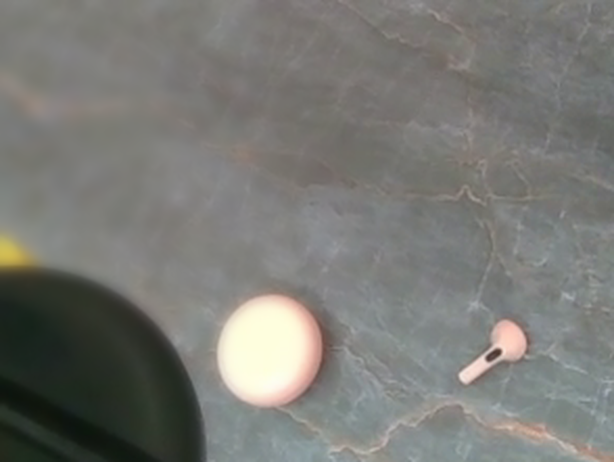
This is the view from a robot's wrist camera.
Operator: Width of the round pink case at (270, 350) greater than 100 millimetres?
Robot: No.
